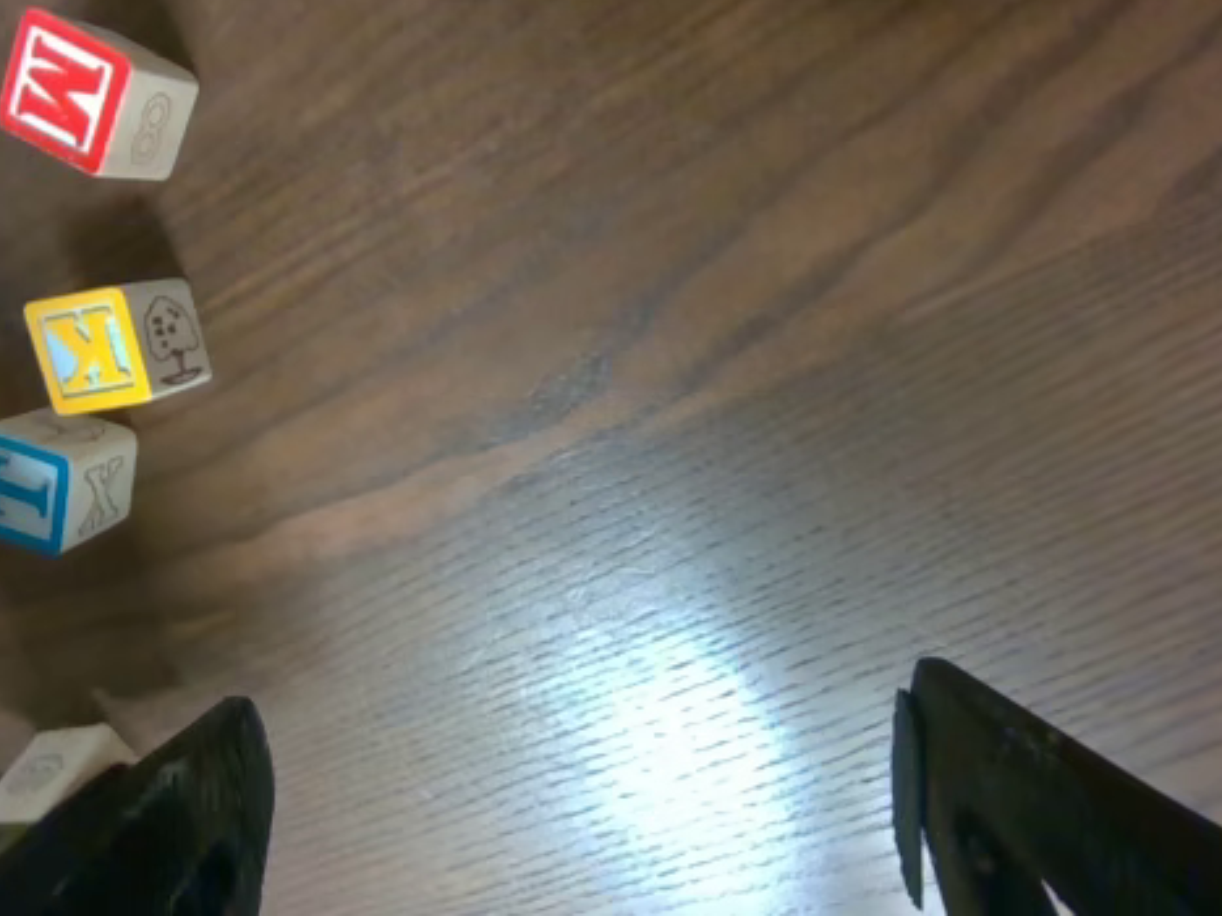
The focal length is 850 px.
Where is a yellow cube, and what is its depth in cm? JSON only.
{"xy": [113, 336], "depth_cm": 21.7}
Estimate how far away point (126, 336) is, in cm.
21.7
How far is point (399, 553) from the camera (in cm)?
25.5
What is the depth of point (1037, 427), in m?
0.219
